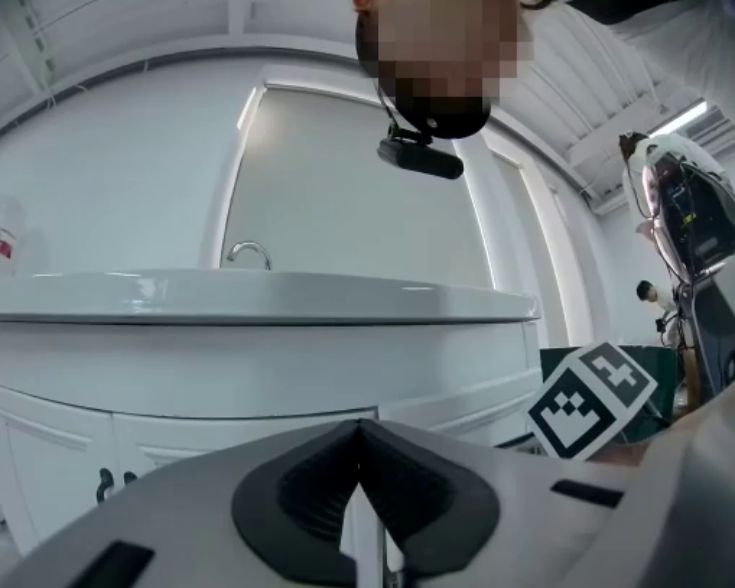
Query: Find the depth of point column 416, row 198. In centimeters, please.
Result: 129.8 centimeters
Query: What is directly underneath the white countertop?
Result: A white cabinet with doors is under the countertop.
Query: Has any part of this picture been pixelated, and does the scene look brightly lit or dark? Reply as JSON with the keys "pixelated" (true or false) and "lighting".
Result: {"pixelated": true, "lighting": "bright"}
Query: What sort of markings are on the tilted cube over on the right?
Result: It has blocky black, white and grey square patterns, like printed tracking markers.
Query: how far away is the white sink counter at column 257, row 296 from the camera in this shot
In centimeters, please.
Result: 18.7 centimeters
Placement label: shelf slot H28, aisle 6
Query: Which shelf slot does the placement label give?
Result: The label gives shelf slot H28.
Query: how far away is the white sink counter at column 257, row 296 from point column 464, row 269
In centimeters, please.
Result: 128.4 centimeters
Query: In this image, is point column 184, row 382 over 10 centimeters away from the camera? Return a boolean.
Result: true
